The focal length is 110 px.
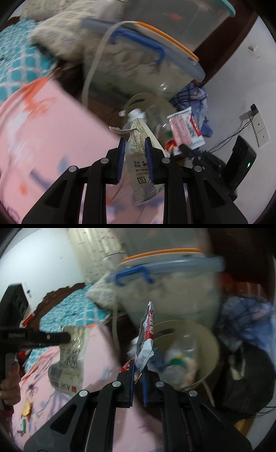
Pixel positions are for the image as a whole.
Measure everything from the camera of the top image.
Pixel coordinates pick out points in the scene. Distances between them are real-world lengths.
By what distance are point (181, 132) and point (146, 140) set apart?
0.13 metres

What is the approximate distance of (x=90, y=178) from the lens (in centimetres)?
5.8

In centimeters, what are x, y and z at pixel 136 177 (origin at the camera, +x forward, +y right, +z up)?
(11.6, 0.1, -7.7)

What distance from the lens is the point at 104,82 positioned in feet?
1.31

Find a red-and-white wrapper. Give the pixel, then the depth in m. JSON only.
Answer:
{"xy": [184, 131], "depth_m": 0.201}

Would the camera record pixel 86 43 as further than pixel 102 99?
No

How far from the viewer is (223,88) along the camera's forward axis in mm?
683

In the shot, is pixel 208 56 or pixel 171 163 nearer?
pixel 171 163

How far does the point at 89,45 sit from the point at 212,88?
3.528ft

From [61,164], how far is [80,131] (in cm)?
8.8

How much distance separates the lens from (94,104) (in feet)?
1.68

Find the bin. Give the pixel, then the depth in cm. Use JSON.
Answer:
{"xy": [146, 99], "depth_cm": 39.1}

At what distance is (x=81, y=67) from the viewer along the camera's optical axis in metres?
0.43

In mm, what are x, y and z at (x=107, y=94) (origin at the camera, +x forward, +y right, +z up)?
(459, -126, 93)

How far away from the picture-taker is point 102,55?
301mm

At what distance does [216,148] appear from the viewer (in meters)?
0.58

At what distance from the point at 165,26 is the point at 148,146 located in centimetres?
35.1

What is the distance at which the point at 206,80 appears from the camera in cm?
89.7

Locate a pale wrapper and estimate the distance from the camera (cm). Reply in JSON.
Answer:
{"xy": [140, 155], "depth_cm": 12.2}
